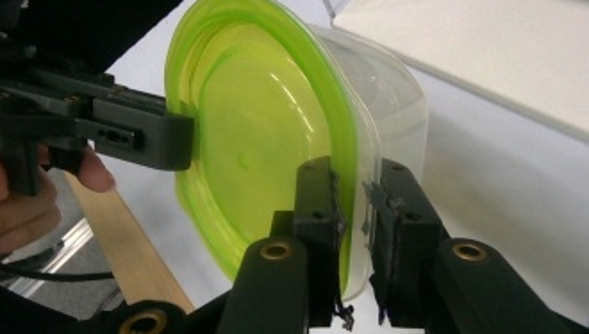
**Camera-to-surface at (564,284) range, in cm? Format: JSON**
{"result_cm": 18.2}

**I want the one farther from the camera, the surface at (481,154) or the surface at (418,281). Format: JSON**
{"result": "surface at (481,154)"}

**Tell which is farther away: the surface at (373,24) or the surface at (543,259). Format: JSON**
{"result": "surface at (373,24)"}

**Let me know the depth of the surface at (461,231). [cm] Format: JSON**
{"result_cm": 21.4}

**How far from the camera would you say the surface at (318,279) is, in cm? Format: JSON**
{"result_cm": 7.6}

